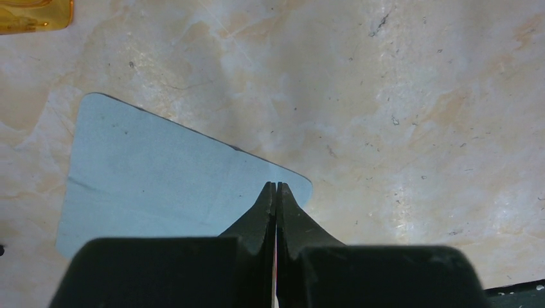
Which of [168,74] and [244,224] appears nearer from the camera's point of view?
[244,224]

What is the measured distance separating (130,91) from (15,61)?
5.3 cm

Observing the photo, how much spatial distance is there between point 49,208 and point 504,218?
0.307 meters

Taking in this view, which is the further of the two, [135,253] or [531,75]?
[531,75]

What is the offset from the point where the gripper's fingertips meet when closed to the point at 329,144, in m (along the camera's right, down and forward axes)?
(0.030, -0.025, 0.011)

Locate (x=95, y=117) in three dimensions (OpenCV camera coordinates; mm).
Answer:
(-97, -20, 147)

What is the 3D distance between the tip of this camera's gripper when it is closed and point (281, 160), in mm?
22

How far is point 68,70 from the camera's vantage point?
13.5 centimetres

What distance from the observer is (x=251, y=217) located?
0.311ft

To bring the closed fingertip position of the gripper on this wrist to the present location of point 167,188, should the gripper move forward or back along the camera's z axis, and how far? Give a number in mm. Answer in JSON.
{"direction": "forward", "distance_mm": 22}

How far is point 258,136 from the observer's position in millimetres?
156

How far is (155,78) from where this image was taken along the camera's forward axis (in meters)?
0.139

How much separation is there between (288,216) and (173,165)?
3.76 inches

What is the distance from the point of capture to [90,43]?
0.425 ft

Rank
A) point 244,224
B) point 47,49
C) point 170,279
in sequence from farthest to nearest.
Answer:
point 47,49 → point 244,224 → point 170,279

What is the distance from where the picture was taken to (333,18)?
0.128 metres

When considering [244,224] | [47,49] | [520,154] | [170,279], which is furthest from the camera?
[520,154]

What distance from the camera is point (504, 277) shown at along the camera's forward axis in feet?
0.740

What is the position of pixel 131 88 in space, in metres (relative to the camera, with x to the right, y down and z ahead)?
(-0.074, -0.034, 0.141)

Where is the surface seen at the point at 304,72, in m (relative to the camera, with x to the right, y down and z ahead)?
(0.014, -0.041, 0.140)

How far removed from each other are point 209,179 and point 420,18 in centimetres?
14.0

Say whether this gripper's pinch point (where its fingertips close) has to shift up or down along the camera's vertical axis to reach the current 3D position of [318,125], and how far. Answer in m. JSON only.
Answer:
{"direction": "up", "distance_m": 0.035}

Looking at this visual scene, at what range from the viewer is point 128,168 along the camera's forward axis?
0.164m

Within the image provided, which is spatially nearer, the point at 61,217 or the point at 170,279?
the point at 170,279

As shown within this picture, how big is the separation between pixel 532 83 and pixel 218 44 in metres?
0.165

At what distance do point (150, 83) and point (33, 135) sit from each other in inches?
2.98

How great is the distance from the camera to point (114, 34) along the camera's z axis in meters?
0.128
